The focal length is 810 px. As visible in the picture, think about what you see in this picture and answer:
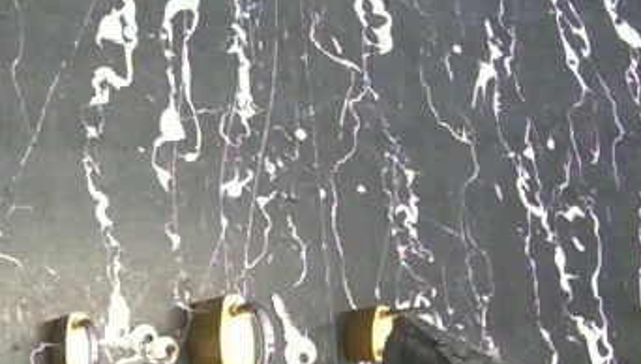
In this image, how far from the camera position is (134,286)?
0.407 m

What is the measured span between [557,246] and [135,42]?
30.3 cm

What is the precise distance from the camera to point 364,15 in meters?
0.524

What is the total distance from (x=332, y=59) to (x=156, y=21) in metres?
0.113

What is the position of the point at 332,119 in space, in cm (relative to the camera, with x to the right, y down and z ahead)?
(0.5, -3.7, 49.4)

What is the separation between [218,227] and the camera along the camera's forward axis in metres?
0.440

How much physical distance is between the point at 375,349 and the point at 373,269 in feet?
0.185

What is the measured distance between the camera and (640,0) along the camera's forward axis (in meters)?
0.658

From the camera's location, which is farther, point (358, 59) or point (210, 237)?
point (358, 59)

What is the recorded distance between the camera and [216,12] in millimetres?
470

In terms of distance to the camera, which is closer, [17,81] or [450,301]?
[17,81]

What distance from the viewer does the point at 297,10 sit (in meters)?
0.499

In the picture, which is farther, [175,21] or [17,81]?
[175,21]

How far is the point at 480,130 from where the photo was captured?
551 mm

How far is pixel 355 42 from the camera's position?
0.516 metres

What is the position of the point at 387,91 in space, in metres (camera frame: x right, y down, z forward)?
(0.038, -0.055, 0.519)

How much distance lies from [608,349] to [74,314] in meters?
0.362
